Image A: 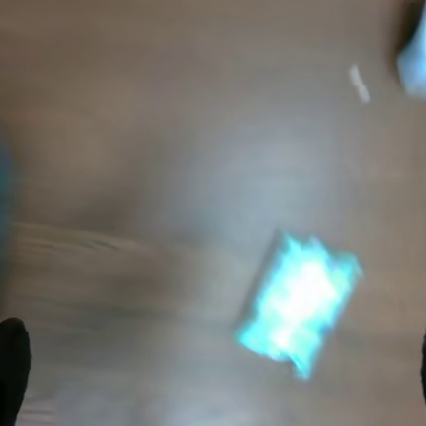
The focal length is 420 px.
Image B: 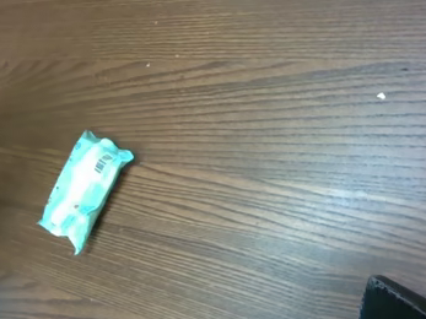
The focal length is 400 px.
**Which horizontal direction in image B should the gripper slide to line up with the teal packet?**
left

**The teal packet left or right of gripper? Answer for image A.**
right

